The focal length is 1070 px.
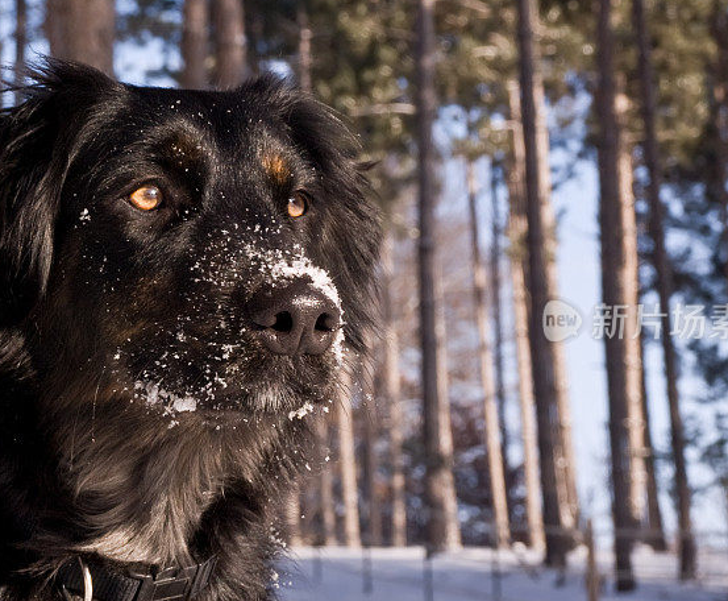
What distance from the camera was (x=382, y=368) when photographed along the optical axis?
112 ft

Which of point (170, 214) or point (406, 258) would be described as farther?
point (406, 258)

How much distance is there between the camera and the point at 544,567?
19.6 metres

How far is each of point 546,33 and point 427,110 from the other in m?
4.67

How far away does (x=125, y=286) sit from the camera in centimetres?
280

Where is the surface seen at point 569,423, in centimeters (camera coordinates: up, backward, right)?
(-315, -2762, 523)

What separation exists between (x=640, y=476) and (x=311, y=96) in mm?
16230

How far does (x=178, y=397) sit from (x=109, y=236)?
0.52 meters

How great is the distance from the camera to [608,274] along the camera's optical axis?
18.5m

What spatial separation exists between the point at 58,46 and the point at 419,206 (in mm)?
9369

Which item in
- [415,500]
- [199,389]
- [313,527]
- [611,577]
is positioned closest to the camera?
[199,389]

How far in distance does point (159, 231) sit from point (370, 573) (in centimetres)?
1538

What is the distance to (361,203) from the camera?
12.1 ft

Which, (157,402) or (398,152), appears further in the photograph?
(398,152)

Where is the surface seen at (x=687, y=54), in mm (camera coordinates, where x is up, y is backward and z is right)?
(5123, -22858, 6748)

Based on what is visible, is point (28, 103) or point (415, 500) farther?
point (415, 500)

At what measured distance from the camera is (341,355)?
9.28 ft

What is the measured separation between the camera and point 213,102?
3.23 m

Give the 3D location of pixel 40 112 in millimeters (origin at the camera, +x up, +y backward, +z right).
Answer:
(539, -3040, -929)

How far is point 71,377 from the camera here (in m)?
2.79

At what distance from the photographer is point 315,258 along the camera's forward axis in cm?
335

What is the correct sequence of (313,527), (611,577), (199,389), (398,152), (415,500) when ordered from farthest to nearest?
1. (415,500)
2. (313,527)
3. (398,152)
4. (611,577)
5. (199,389)

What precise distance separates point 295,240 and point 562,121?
27.0m
